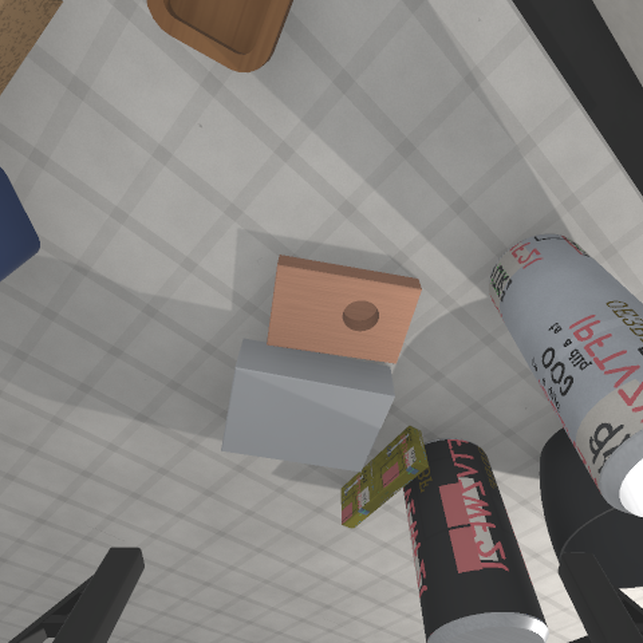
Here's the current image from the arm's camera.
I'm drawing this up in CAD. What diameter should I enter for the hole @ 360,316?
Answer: About 2.1 cm
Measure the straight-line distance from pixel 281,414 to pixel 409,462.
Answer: About 9.3 cm
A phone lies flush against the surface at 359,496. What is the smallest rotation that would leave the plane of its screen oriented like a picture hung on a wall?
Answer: About 0°
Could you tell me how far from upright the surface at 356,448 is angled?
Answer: About 90°
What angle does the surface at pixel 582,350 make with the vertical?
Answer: About 0°
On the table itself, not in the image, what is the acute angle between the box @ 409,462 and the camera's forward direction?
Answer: About 31°
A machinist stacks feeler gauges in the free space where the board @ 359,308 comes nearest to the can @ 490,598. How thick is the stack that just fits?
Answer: About 8.5 cm
